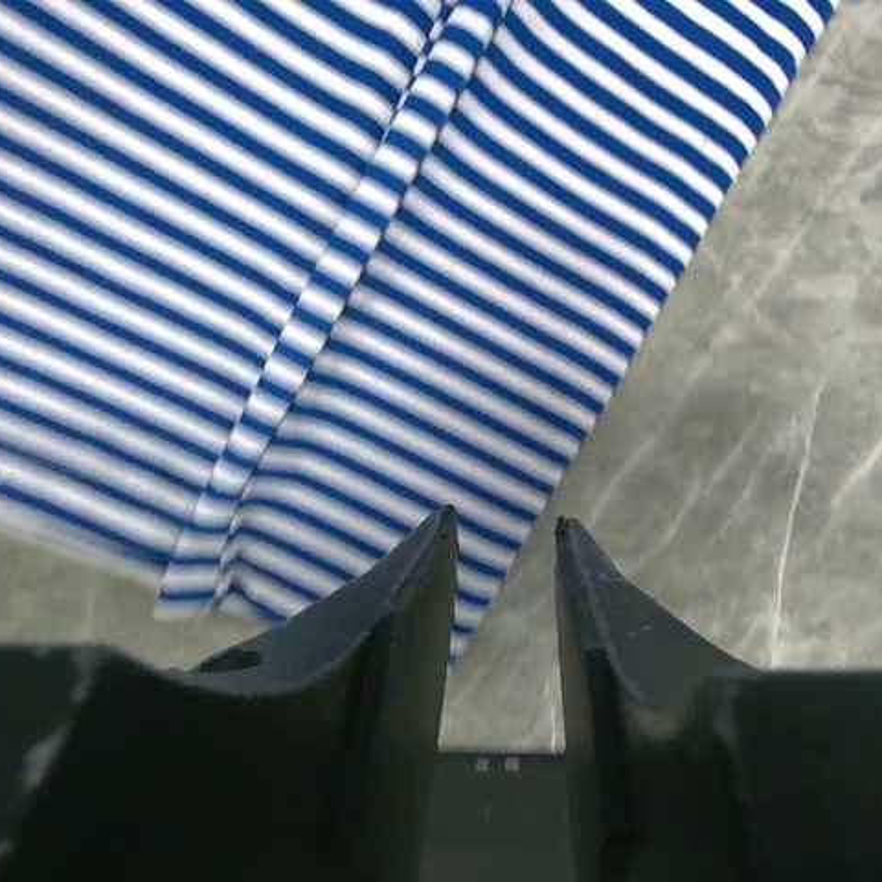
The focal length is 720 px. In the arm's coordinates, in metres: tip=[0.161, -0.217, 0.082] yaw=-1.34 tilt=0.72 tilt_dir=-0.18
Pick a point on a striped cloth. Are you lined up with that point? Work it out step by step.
Striped cloth: at (313, 271)
Where the gripper would land, going straight down: (441, 456)
Error right in the image ≈ -0.033 m
Error up in the image ≈ 0.053 m
Image right, in the arm's axes = (cos(yaw), sin(yaw)) = (cos(-1.34), sin(-1.34)) = (0.229, -0.973)
Image up, in the arm's axes = (-sin(yaw), cos(yaw)) = (0.973, 0.229)
Move = error right × image right + error up × image up = -0.033 × (0.229, -0.973) + 0.053 × (0.973, 0.229) = (0.044, 0.044) m
Target = tip + move = (0.161, -0.217) + (0.044, 0.044) = (0.205, -0.173) m
Length of the move = √(0.044² + 0.044²) = 0.062 m
Lined up (within 0.02 m)? 0.062 ≥ 0.02, so no
